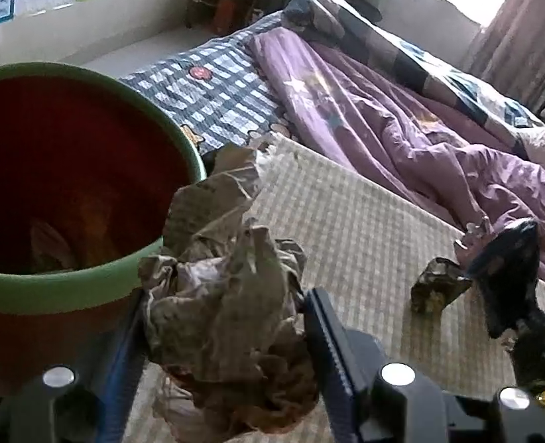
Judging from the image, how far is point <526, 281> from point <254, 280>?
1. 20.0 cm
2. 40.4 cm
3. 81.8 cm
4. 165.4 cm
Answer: 1. 20.0 cm
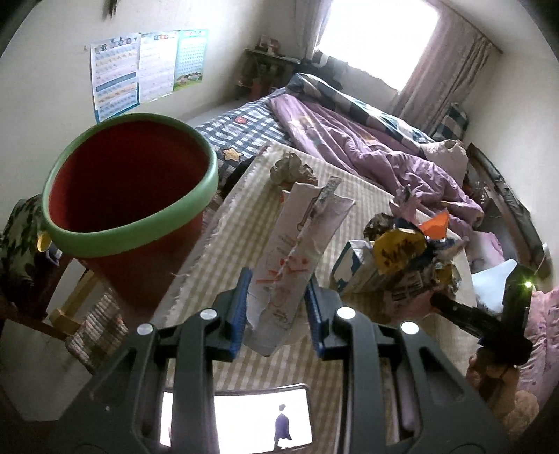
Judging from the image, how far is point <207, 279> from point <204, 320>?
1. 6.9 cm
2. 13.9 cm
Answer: 2. 13.9 cm
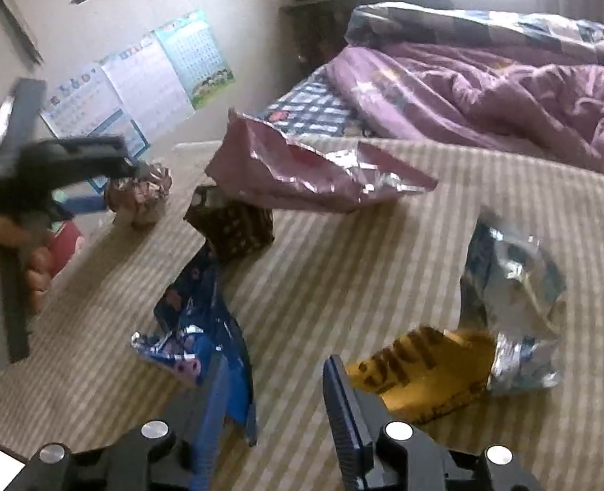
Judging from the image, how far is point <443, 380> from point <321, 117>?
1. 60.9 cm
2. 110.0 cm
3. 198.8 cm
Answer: 2. 110.0 cm
